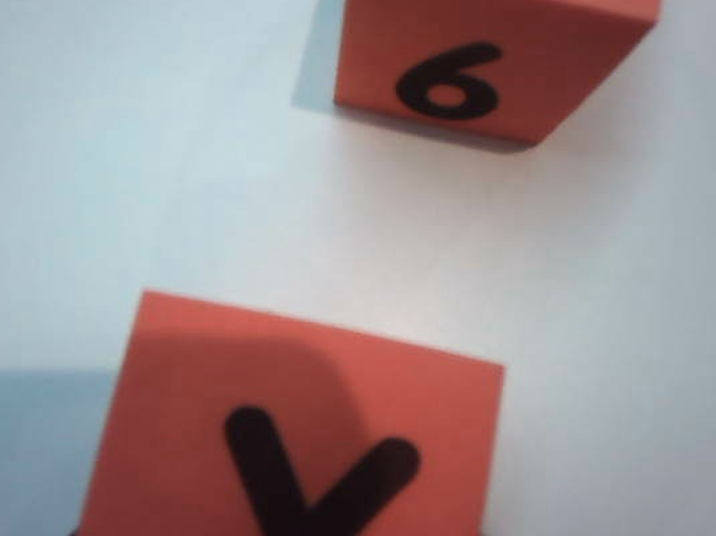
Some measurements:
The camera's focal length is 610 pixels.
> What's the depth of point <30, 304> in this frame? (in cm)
12.9 centimeters.
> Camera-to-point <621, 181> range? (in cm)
14.9 centimeters.
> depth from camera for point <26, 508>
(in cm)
12.1 centimeters.
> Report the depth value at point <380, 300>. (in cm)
13.7 centimeters.
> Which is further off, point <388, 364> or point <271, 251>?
Point <271, 251>.
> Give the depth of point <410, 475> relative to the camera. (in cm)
8.0 centimeters.
